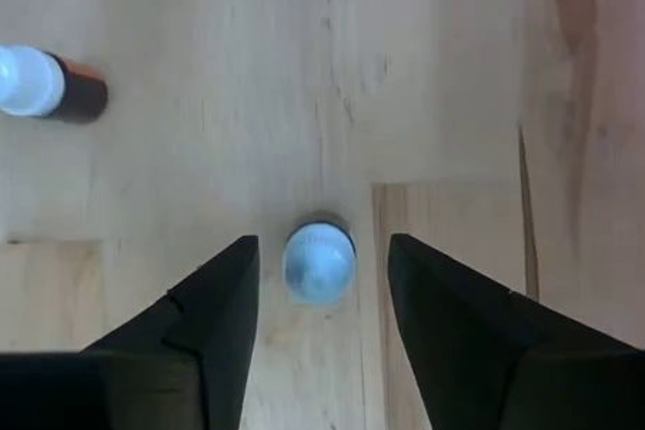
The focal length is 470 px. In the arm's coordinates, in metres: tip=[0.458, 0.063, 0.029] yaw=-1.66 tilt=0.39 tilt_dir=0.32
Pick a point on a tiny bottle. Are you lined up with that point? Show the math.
Tiny bottle: pixel (17, 77)
Going straight down, the gripper lands at: (336, 261)
Gap right in the picture ≈ -0.077 m
Gap up in the picture ≈ 0.044 m
Picture right, in the arm's axes = (cos(yaw), sin(yaw)) = (cos(-1.66), sin(-1.66)) = (-0.089, -0.996)
Picture up, in the arm's axes = (-sin(yaw), cos(yaw)) = (0.996, -0.089)
Move = gap right × picture right + gap up × picture up = -0.077 × (-0.089, -0.996) + 0.044 × (0.996, -0.089) = (0.051, 0.073) m
Target = tip + move = (0.458, 0.063) + (0.051, 0.073) = (0.509, 0.136) m
Length of the move = √(0.051² + 0.073²) = 0.089 m
Lined up (within 0.02 m)? 0.089 ≥ 0.02, so no
